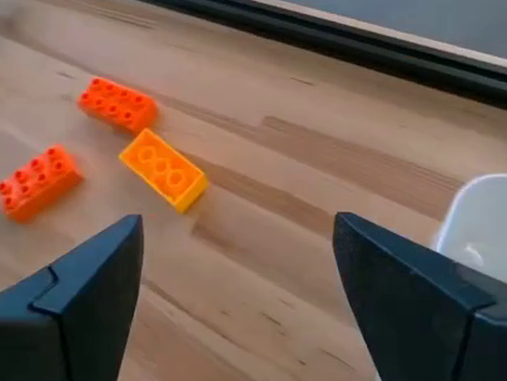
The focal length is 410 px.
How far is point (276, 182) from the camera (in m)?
0.307
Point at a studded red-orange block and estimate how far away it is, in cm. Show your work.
Location: (36, 184)
Edges: (4, 208), (71, 159)
Apparent size = sqrt((71 - 4)**2 + (208 - 159)**2) = 83 px
Actual size ~ 6.5 cm
Depth = focal length * actual size / apparent size = 410 * 6.5 / 83 = 32.1 cm
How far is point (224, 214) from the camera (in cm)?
30.5
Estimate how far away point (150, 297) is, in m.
0.289
